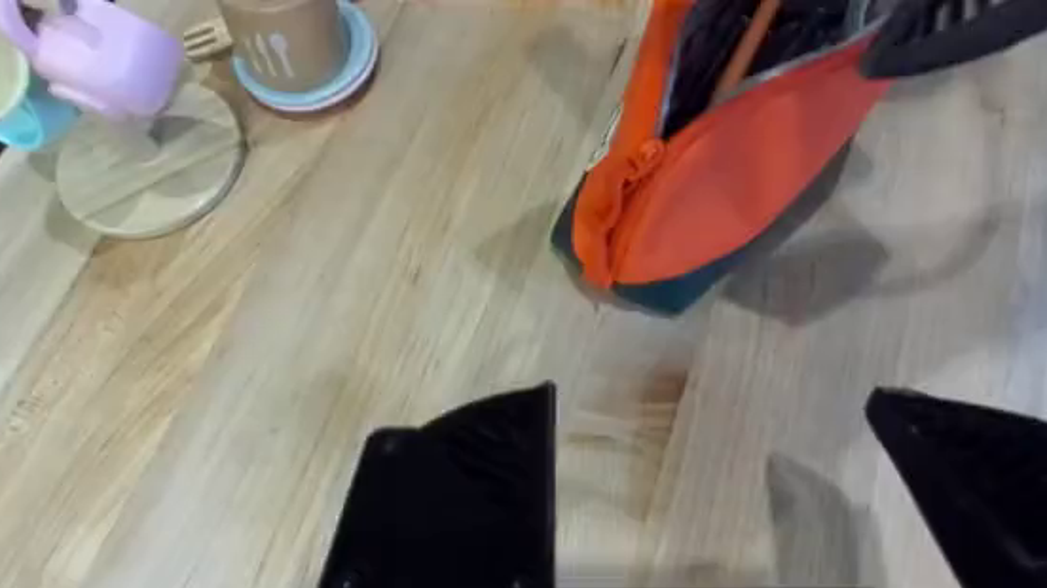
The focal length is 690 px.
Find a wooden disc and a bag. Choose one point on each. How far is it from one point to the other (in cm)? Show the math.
Wooden disc: pixel (129, 156), depth: about 37.6 cm
Bag: pixel (727, 181), depth: about 28.9 cm
Gap across the image: about 30.6 cm
Depth gap = 37.6 - 28.9 = 8.7 cm
Distance = sqrt(gap across the image^2 + depth gap^2) = sqrt(30.6^2 + 8.7^2) = 31.8 cm
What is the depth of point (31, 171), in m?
0.389
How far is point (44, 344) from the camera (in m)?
0.350
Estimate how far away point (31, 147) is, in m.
0.341
